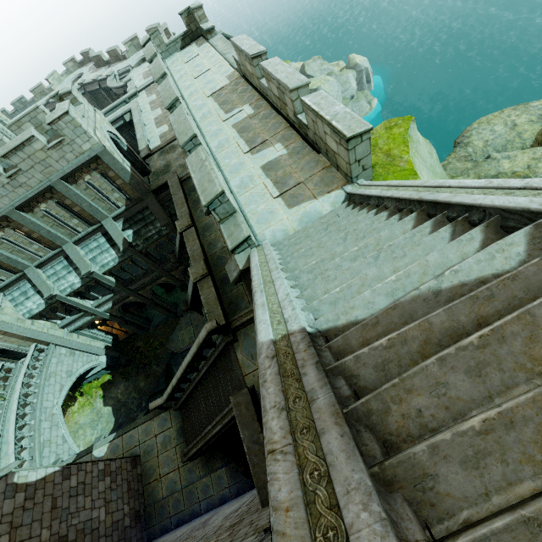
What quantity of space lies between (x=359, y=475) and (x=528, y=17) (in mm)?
80073

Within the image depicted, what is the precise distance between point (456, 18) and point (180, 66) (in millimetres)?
73012

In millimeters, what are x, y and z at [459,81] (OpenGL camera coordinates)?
(30463, 30600, -43812)

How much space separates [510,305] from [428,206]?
2220 millimetres

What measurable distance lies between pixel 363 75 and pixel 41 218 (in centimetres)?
4324

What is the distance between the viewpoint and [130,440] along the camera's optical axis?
15141 mm

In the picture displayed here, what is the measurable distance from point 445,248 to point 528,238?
2.05 ft

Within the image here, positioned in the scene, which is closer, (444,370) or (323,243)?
(444,370)

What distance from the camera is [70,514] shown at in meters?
10.4

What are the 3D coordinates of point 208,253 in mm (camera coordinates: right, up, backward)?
(-3235, 902, -14086)

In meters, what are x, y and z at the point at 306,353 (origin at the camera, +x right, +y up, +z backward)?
(0.31, -0.71, -2.32)

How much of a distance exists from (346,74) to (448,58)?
2479cm

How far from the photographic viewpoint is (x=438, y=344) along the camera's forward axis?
203 centimetres

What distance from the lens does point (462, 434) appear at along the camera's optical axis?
1377mm

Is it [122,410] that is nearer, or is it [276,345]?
[276,345]

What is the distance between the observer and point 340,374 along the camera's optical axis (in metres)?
2.16

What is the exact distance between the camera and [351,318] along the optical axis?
2.79 metres

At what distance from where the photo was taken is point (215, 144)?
992 centimetres

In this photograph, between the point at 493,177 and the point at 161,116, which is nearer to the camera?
the point at 493,177

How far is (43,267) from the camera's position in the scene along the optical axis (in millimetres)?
18812

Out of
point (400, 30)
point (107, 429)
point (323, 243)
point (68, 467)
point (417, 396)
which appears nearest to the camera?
point (417, 396)

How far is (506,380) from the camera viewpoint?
1603 millimetres

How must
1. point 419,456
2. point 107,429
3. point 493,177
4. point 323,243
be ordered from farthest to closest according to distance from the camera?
point 107,429 → point 493,177 → point 323,243 → point 419,456
